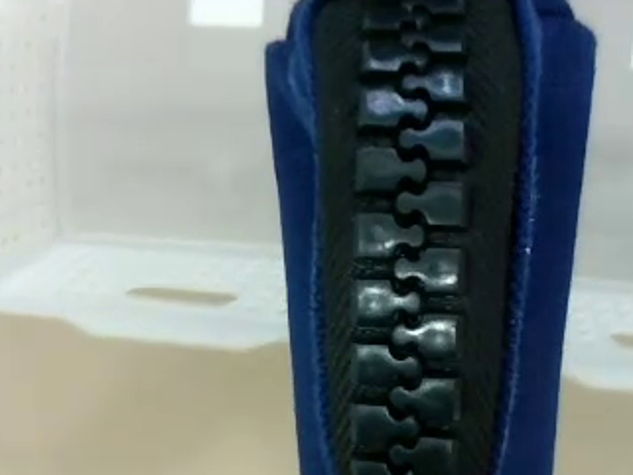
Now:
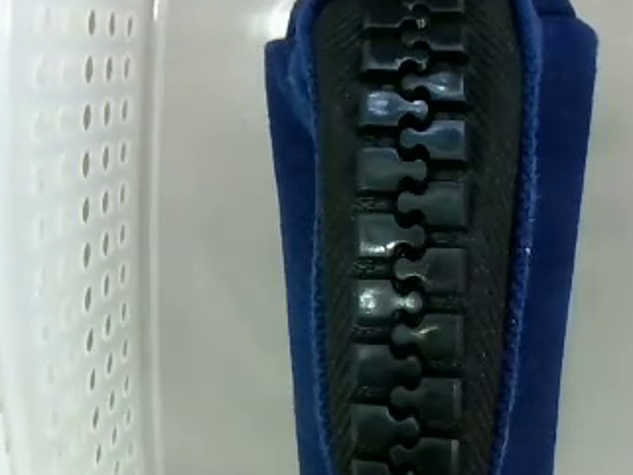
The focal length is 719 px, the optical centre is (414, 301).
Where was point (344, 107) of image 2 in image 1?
on the gripper
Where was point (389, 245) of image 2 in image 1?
moved
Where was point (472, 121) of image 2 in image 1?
on the gripper
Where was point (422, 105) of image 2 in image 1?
moved
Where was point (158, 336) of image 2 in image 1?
hidden
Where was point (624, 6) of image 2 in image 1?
out of view
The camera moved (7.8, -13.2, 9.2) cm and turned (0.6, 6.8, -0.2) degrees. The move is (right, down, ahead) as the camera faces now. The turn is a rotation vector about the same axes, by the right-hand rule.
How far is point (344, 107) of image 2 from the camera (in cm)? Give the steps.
Match in image 1: it moves with the camera, so can't triangulate
Estimated depth ≈ 7.7 cm
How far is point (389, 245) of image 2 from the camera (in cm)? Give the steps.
Match in image 1: it moved, so can't triangulate
Estimated depth ≈ 7.6 cm
